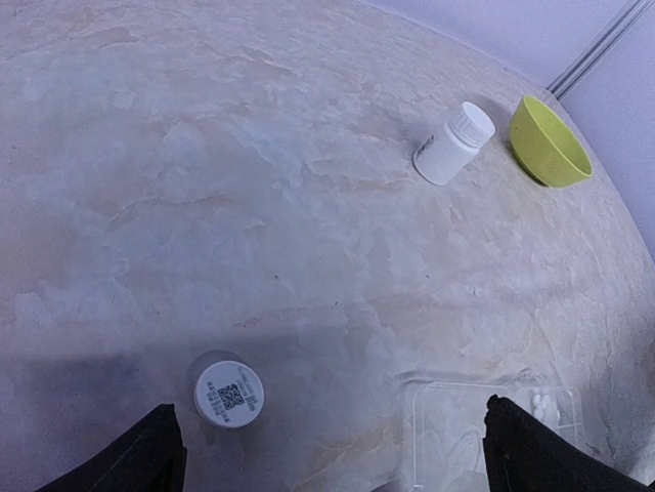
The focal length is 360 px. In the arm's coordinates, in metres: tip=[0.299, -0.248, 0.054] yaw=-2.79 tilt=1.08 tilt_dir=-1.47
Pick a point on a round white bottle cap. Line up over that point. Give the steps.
Round white bottle cap: at (228, 395)
Where the gripper would land: (284, 433)
Error right in the picture ≈ -0.024 m
Error up in the picture ≈ 0.012 m
Picture right, in the arm's axes = (cos(yaw), sin(yaw)) = (cos(-2.79), sin(-2.79)) = (-0.939, -0.344)
Picture up, in the arm's axes = (-sin(yaw), cos(yaw)) = (0.344, -0.939)
Move = error right × picture right + error up × picture up = -0.024 × (-0.939, -0.344) + 0.012 × (0.344, -0.939) = (0.027, -0.003) m
New position = tip + move = (0.299, -0.248) + (0.027, -0.003) = (0.326, -0.251) m
Distance to move = √(0.027² + (-0.003)²) = 0.027 m
Lined up to begin with (within 0.02 m)? 0.027 ≥ 0.02, so no
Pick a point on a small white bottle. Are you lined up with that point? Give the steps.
Small white bottle: at (453, 146)
Where the gripper would land: (284, 433)
Error right in the picture ≈ 0.095 m
Error up in the picture ≈ 0.165 m
Picture right, in the arm's axes = (cos(yaw), sin(yaw)) = (cos(-2.79), sin(-2.79)) = (-0.939, -0.344)
Picture up, in the arm's axes = (-sin(yaw), cos(yaw)) = (0.344, -0.939)
Move = error right × picture right + error up × picture up = 0.095 × (-0.939, -0.344) + 0.165 × (0.344, -0.939) = (-0.032, -0.188) m
New position = tip + move = (0.299, -0.248) + (-0.032, -0.188) = (0.267, -0.436) m
Distance to move = √((-0.032)² + (-0.188)²) = 0.191 m
Lined up (within 0.02 m)? 0.191 ≥ 0.02, so no
